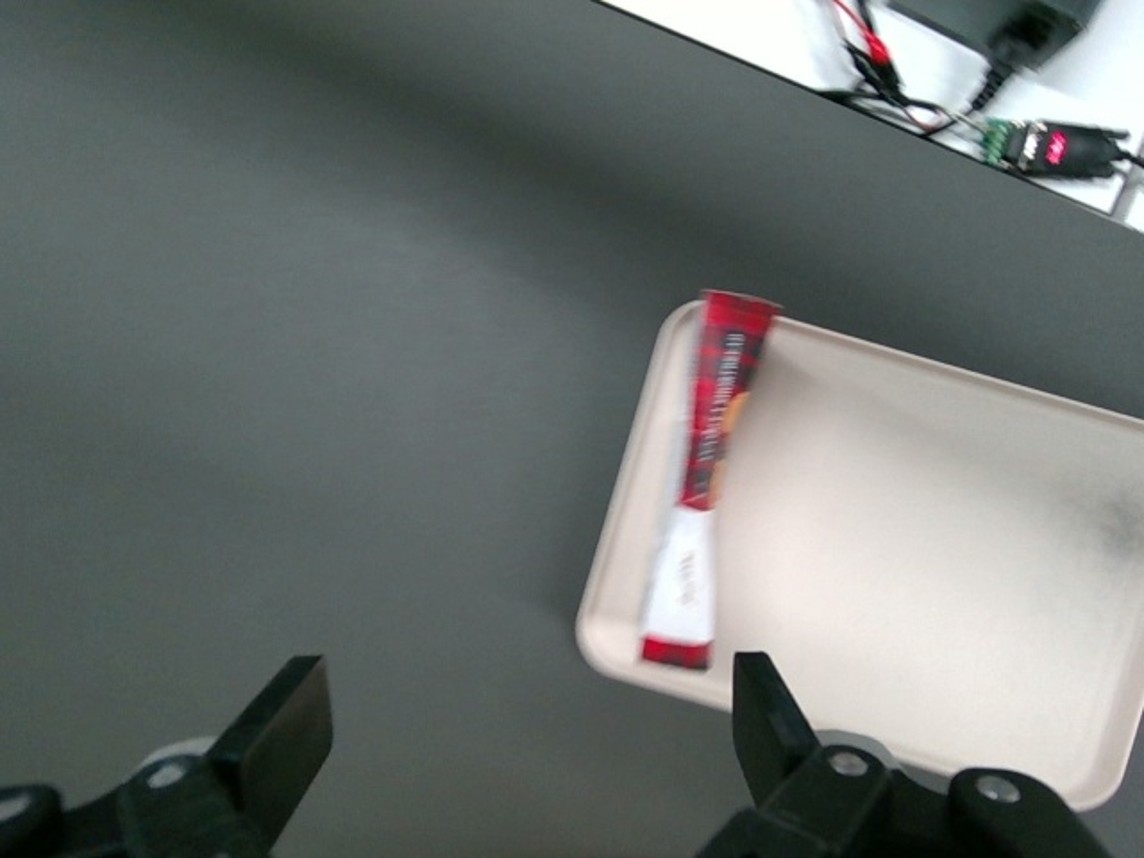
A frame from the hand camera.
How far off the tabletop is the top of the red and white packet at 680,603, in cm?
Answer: 11.1
